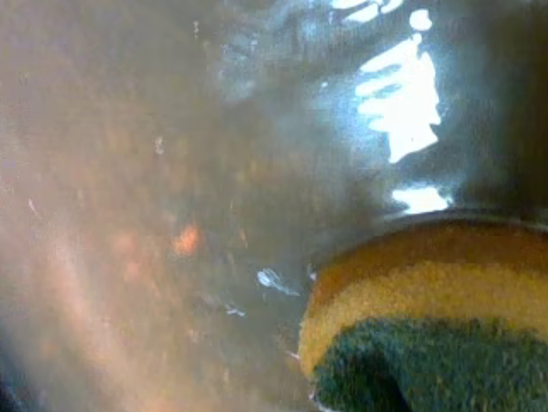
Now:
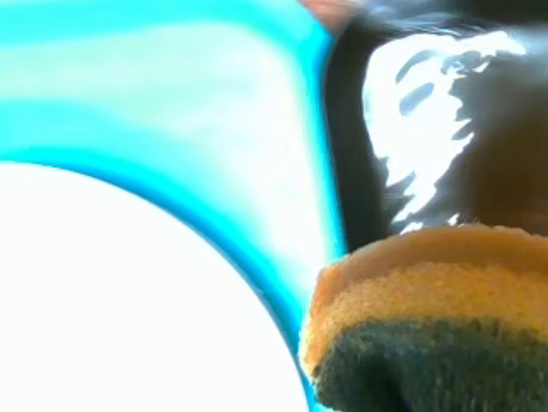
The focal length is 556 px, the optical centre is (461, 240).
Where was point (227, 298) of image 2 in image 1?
out of view
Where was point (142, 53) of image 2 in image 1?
out of view
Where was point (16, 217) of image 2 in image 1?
out of view
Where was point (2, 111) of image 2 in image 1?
out of view
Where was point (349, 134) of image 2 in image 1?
out of view
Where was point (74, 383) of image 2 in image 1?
out of view
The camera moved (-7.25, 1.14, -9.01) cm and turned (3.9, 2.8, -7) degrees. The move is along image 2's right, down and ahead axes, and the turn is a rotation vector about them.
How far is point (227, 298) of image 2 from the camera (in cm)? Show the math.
In image 1: out of view, so can't triangulate
Depth by eye ≈ 19.7 cm
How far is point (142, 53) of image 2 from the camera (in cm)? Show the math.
In image 1: out of view, so can't triangulate
Depth by eye ≈ 17.8 cm
